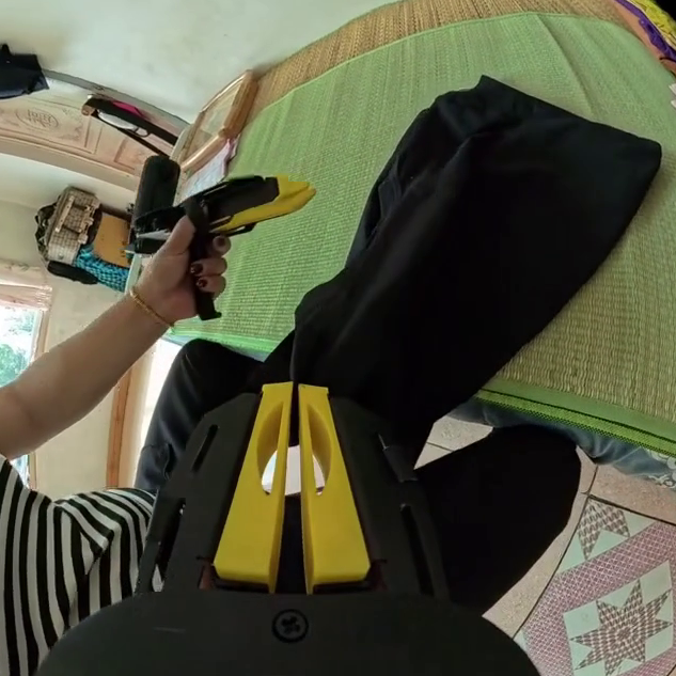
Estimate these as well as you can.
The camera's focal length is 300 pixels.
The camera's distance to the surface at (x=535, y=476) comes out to 23.9 cm.
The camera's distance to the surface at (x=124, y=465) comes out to 299.7 cm.
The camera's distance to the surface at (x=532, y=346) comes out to 28.5 cm.
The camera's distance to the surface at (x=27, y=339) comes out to 216.0 cm.
